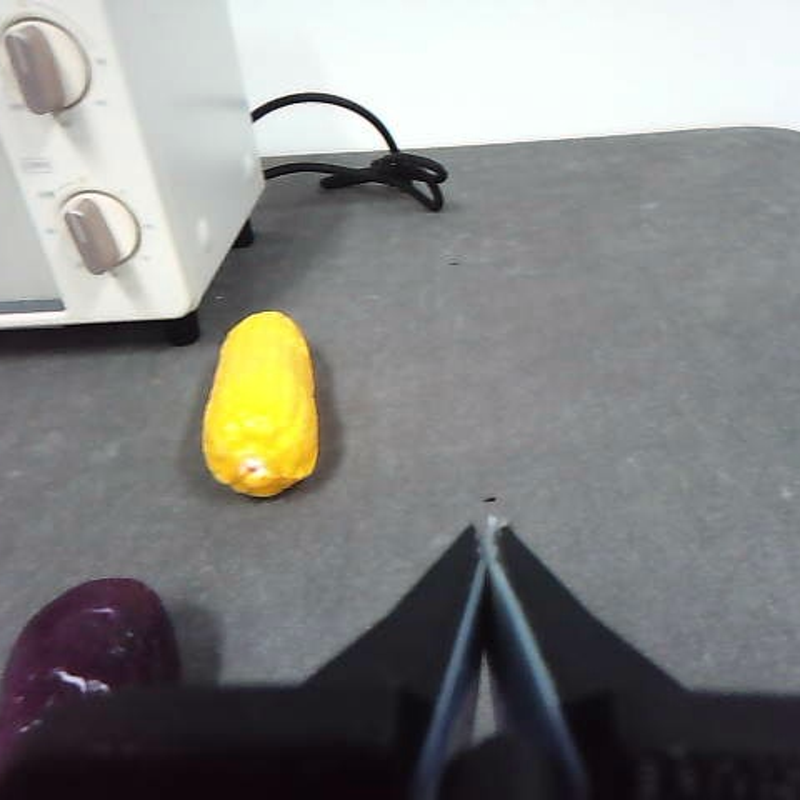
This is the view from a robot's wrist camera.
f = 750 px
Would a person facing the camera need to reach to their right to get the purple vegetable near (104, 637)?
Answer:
Yes
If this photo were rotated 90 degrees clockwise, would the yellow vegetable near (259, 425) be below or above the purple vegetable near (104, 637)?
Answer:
Below
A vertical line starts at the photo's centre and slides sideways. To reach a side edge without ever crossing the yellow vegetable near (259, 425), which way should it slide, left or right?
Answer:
Right
